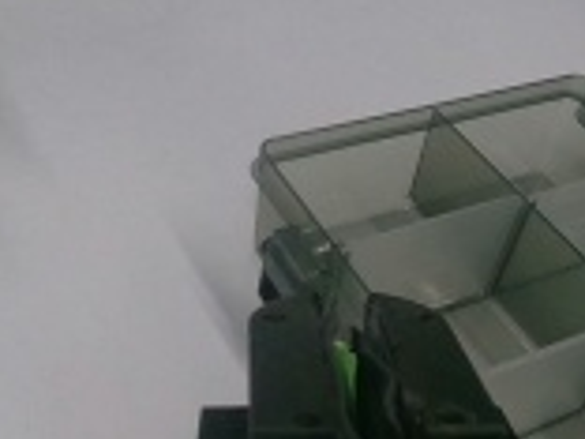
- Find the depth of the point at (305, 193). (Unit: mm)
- About 264 millimetres
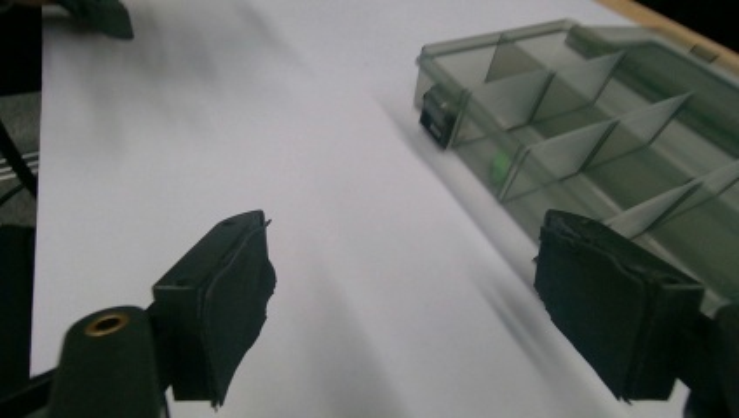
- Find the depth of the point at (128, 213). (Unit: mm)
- About 191 millimetres
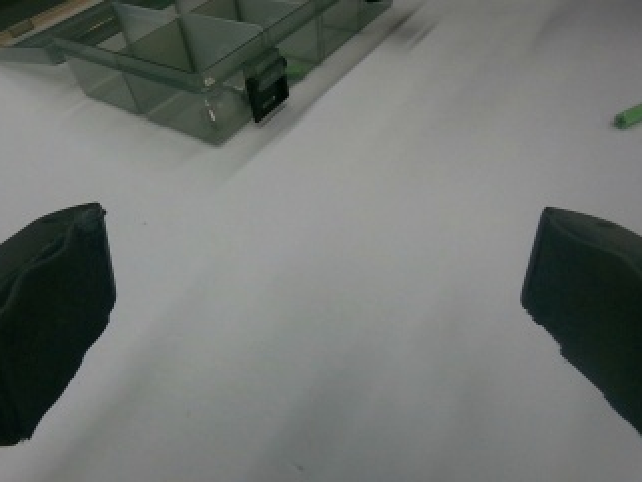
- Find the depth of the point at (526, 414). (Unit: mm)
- About 128 millimetres
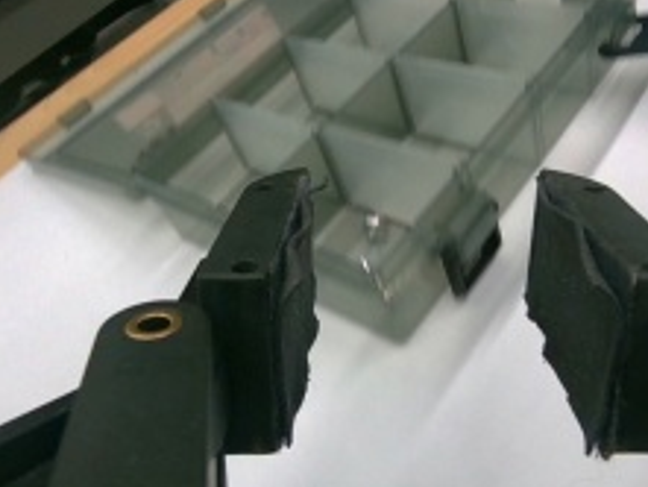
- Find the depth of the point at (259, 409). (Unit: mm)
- About 85 millimetres
